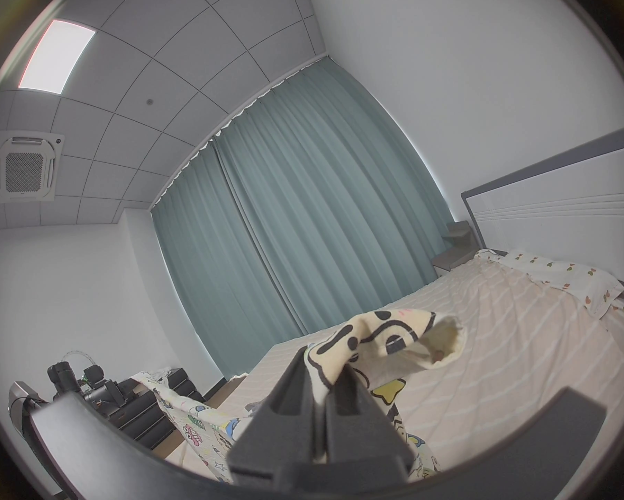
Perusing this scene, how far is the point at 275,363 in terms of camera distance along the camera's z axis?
3.898ft

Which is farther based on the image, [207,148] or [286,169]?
[207,148]

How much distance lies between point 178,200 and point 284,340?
7.466 ft

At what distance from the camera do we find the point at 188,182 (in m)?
2.014

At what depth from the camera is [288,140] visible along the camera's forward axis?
64.21 inches

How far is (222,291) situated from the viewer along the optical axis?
1.968 meters

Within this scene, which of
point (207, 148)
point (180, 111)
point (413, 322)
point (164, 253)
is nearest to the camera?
point (413, 322)

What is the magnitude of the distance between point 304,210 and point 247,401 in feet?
4.993

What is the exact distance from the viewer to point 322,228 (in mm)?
1608

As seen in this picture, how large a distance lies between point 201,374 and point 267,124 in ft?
10.429

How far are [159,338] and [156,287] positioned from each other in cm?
68.7

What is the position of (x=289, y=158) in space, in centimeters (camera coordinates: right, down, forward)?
(-22.2, -89.3, 164.0)

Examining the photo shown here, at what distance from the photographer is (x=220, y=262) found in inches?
76.16

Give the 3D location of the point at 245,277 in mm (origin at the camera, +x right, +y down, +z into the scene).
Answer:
(-716, 292, 1851)

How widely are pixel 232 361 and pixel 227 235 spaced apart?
1668mm

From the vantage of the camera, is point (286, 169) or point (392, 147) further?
point (286, 169)

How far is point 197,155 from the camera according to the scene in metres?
1.959

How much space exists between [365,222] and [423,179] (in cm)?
65.7

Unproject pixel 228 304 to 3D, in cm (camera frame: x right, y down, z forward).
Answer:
(-99.1, 64.0, 195.9)

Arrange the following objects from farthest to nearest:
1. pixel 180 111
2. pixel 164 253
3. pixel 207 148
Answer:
pixel 164 253
pixel 207 148
pixel 180 111

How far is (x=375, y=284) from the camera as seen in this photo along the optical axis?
1.523m

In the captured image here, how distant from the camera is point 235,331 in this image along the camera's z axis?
1977 mm

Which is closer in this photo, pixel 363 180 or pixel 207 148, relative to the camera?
pixel 363 180
